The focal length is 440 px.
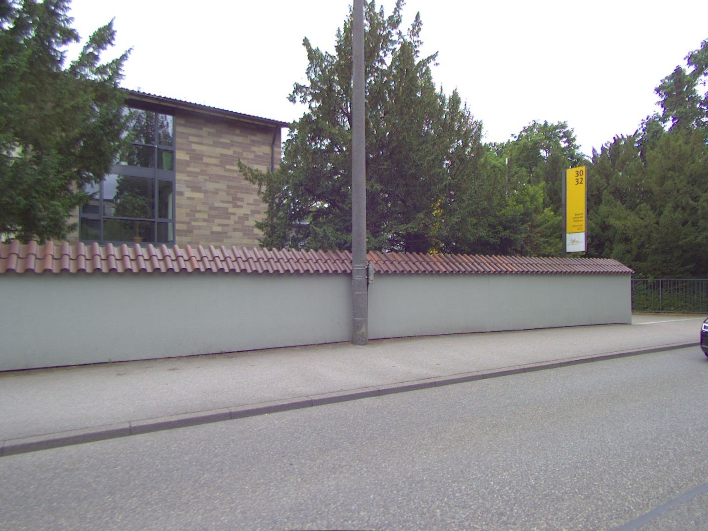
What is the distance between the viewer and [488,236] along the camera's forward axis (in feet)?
43.3

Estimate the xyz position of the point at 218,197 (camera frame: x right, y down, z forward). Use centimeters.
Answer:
(-614, -298, 1947)

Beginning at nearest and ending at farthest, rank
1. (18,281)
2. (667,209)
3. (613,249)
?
(18,281), (667,209), (613,249)

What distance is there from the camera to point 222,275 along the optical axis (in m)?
7.87

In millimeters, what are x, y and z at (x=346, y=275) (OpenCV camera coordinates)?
(-165, 218, 9316)

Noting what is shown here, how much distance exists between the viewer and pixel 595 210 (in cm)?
2483

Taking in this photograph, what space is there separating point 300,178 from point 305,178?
19 centimetres

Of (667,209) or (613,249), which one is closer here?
(667,209)

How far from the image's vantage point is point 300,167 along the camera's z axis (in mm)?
10739

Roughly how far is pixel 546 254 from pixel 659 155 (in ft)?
34.0

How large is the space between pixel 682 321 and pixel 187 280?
53.8 ft

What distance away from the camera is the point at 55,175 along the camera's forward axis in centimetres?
789

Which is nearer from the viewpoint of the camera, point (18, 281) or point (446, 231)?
point (18, 281)

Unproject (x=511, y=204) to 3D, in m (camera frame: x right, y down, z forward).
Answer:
(5.01, -1.87, 14.14)

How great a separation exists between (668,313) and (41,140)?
22.3 metres

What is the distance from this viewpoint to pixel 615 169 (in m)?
25.8

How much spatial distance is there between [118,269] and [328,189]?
19.4ft

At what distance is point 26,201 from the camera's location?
747 centimetres

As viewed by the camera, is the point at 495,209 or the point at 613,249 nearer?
the point at 495,209

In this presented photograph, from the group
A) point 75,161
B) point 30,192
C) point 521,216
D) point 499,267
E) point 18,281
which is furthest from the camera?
point 521,216

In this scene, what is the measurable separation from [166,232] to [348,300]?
1275 cm

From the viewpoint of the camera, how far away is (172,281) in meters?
7.40

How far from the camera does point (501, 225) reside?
13.6 m
